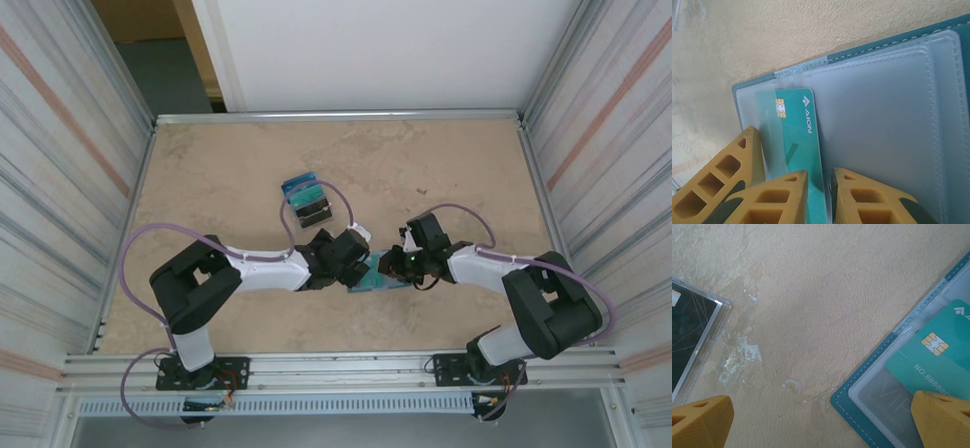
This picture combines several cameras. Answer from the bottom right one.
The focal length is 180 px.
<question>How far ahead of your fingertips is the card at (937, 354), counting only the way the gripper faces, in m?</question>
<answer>roughly 0.012 m</answer>
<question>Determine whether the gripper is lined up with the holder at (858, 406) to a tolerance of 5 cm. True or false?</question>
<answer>true</answer>
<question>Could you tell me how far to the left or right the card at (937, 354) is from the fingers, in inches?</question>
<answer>2.4 in to the right</answer>
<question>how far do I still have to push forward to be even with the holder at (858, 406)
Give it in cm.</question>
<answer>roughly 0.7 cm</answer>
